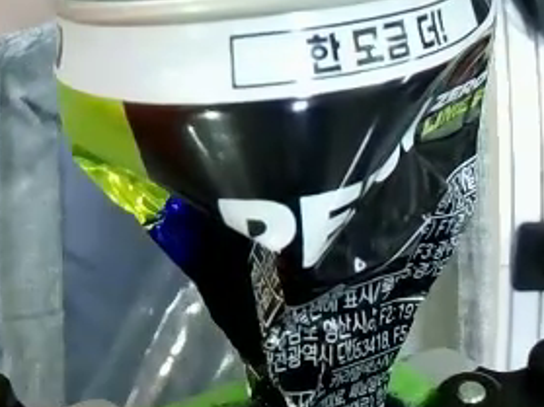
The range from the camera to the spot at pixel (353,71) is 7.7 cm.
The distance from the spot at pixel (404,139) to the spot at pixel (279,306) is 2.6 cm.
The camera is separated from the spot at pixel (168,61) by 7.8 cm.
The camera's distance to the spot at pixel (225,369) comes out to 37.1 cm.
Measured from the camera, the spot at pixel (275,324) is 9.0 cm away.
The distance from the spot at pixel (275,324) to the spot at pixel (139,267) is 27.9 cm.
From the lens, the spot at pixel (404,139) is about 8.4 cm away.
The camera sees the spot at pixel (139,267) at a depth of 36.0 cm.
